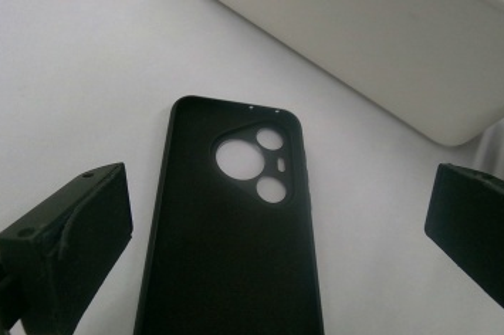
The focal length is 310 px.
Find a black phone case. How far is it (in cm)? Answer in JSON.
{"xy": [229, 288], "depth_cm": 13.8}
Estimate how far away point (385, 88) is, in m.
0.218
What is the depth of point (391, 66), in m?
0.205
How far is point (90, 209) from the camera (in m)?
0.072
